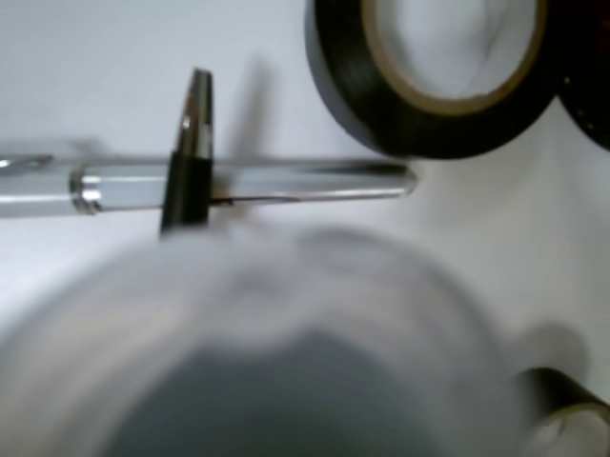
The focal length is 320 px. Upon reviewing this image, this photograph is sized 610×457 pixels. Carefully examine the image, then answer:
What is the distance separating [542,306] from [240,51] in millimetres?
121

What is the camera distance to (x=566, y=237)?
4.16 inches

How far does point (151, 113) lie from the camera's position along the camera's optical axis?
0.077 meters

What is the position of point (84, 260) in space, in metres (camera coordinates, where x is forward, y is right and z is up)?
(0.082, -0.058, -0.007)

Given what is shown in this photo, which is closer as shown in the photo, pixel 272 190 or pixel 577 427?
pixel 272 190

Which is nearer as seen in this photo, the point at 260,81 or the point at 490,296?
the point at 260,81

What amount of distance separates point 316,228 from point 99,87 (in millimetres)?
60

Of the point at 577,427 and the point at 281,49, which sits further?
the point at 577,427

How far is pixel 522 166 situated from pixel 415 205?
3.5 cm

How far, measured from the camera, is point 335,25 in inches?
2.65

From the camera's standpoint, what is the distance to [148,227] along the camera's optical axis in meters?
0.078

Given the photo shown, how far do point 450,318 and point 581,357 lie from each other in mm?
66

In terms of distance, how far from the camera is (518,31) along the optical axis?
79 mm

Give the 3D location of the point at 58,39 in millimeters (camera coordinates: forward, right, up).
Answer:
(71, -57, 43)

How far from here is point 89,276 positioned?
0.252 ft

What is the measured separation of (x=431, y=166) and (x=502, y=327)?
61 mm

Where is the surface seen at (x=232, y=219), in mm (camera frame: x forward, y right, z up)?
(74, -19, 3)

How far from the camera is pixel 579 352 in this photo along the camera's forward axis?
0.387 feet

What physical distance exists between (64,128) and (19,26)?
0.077 feet

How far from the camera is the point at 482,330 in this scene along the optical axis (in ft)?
0.353

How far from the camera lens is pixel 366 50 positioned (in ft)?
0.226
